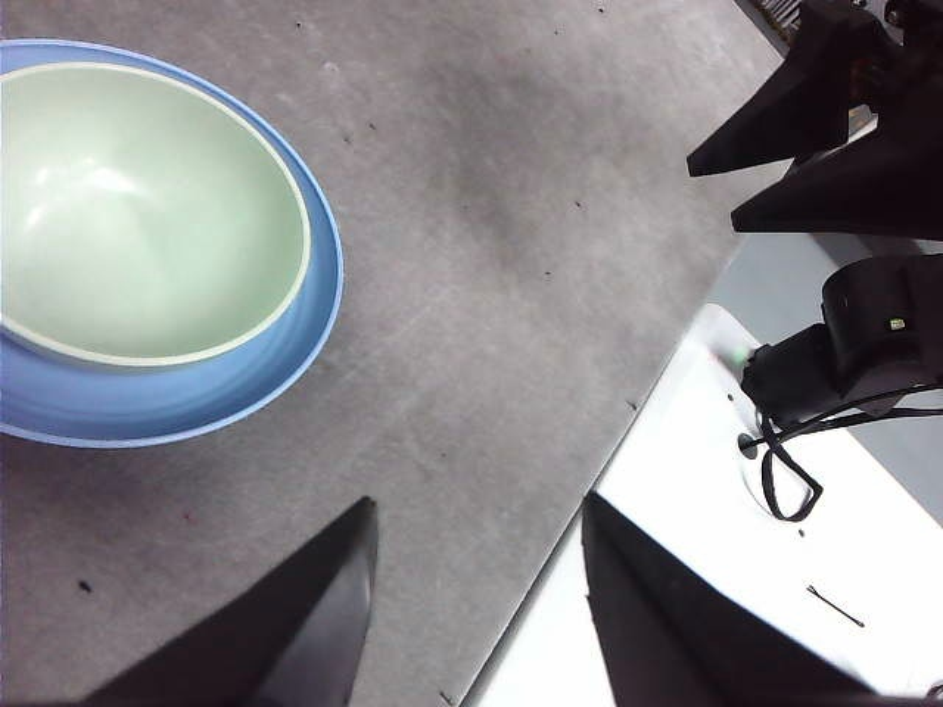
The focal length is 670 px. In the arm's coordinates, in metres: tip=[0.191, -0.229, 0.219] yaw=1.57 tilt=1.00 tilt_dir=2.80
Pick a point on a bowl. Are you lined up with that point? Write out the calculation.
Bowl: at (140, 206)
Where the gripper would land if lowered vertically: (264, 662)
Offset right in the image ≈ -0.090 m
Offset up in the image ≈ 0.170 m
Image right, in the arm's axes = (cos(yaw), sin(yaw)) = (cos(1.57), sin(1.57)) = (0.001, 1.000)
Image up, in the arm's axes = (-sin(yaw), cos(yaw)) = (-1.000, 0.001)
Move = offset right · image right + offset up · image up = -0.090 · (0.001, 1.000) + 0.170 · (-1.000, 0.001) = (-0.170, -0.090) m
Goal = tip + move = (0.191, -0.229) + (-0.170, -0.090) = (0.021, -0.319) m
Length of the move = √((-0.170)² + (-0.090)²) = 0.192 m
Lined up (within 0.02 m)? 0.192 ≥ 0.02, so no
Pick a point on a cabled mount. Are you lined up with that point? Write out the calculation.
Cabled mount: at (855, 355)
Where the gripper would land if lowered vertically: (264, 662)
Offset right in the image ≈ 0.311 m
Offset up in the image ≈ 0.178 m
Image right, in the arm's axes = (cos(yaw), sin(yaw)) = (cos(1.57), sin(1.57)) = (0.001, 1.000)
Image up, in the arm's axes = (-sin(yaw), cos(yaw)) = (-1.000, 0.001)
Move = offset right · image right + offset up · image up = 0.311 · (0.001, 1.000) + 0.178 · (-1.000, 0.001) = (-0.178, 0.311) m
Goal = tip + move = (0.191, -0.229) + (-0.178, 0.311) = (0.013, 0.082) m
Length of the move = √((-0.178)² + 0.311²) = 0.358 m
Lined up (within 0.02 m)? 0.358 ≥ 0.02, so no
